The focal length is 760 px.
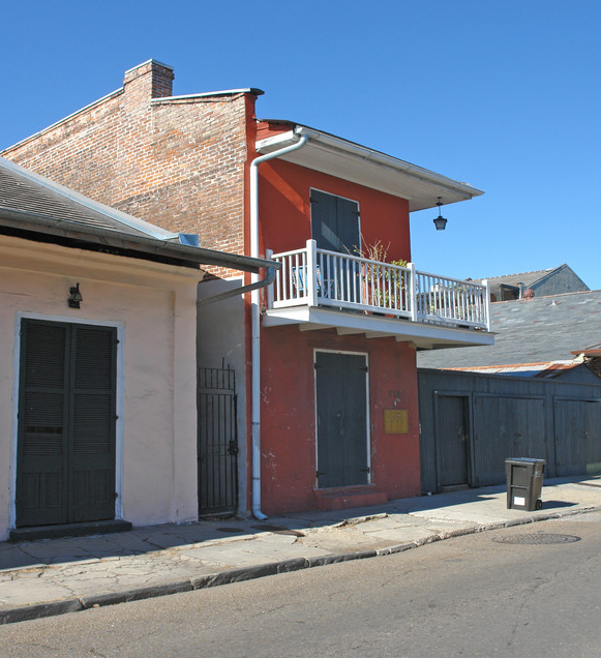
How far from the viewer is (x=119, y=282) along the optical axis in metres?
10.3

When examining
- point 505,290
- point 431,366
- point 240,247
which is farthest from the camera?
point 505,290

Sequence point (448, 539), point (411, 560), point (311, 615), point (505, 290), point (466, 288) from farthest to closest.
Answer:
point (505, 290) → point (466, 288) → point (448, 539) → point (411, 560) → point (311, 615)

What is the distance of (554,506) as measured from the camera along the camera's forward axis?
43.6 ft

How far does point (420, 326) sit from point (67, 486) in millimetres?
6771

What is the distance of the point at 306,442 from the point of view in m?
12.6

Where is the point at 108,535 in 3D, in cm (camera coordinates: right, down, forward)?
(-242, 260, 959)

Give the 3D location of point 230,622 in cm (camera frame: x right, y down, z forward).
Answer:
(-54, 226, 589)

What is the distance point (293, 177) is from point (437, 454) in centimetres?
629

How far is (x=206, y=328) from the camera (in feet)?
41.5

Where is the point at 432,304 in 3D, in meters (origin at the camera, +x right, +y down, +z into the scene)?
(2.46, -0.45, 14.08)

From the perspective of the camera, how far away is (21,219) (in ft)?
26.7

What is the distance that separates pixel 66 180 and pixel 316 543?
9.94 m

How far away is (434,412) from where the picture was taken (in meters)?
15.4

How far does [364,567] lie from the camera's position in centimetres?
828

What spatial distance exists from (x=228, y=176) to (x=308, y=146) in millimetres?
1420

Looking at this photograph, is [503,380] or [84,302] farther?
[503,380]

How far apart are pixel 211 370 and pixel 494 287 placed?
2889 cm

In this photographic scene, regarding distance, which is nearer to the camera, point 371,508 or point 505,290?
point 371,508

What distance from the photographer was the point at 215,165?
12.8 m

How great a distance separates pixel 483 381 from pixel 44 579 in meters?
11.4

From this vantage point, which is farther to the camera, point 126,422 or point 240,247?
point 240,247

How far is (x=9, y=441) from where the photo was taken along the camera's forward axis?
9096 millimetres
